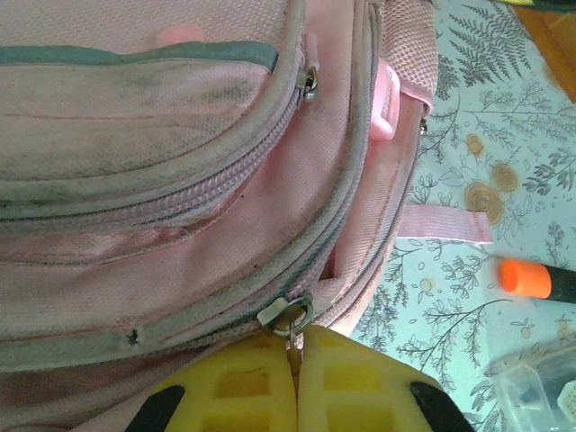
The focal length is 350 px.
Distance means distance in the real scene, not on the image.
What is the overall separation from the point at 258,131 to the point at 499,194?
27.4cm

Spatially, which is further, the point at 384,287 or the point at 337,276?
the point at 384,287

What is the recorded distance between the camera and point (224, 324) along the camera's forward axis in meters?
0.086

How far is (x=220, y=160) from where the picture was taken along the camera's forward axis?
9.2 centimetres

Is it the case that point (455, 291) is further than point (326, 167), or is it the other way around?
point (455, 291)

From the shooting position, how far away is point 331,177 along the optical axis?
10.5 cm

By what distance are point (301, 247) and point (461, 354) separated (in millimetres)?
201

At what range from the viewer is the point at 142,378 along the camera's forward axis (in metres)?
0.088

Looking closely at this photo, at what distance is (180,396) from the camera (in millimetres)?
62

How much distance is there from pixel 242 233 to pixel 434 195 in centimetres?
21.8

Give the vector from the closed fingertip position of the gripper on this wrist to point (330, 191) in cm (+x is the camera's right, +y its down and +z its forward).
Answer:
(1.0, -4.2, 1.0)

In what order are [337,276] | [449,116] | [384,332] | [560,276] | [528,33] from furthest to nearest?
[528,33] > [449,116] > [560,276] > [384,332] > [337,276]

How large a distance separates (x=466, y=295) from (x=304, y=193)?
0.674 feet

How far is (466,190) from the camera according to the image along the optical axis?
0.942 ft

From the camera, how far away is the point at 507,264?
0.875ft

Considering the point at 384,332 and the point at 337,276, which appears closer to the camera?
the point at 337,276

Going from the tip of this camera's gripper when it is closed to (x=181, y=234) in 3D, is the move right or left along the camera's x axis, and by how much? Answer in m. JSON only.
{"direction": "left", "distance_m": 0.032}

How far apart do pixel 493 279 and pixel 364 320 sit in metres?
0.117

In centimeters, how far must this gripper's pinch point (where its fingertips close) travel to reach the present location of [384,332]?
15.0

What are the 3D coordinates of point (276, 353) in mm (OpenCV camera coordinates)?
(-3, 30, 76)

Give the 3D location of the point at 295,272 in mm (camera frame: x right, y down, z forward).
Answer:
(1, 15, 94)

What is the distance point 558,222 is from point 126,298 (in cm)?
35.5

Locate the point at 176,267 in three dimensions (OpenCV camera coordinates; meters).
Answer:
(-0.030, 0.013, 0.092)

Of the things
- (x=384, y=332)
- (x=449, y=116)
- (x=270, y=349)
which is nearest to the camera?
(x=270, y=349)

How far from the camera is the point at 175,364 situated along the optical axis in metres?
0.089

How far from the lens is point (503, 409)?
0.763 ft

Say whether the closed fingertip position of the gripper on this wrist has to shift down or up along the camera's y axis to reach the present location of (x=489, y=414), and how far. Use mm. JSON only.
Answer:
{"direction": "down", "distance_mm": 96}
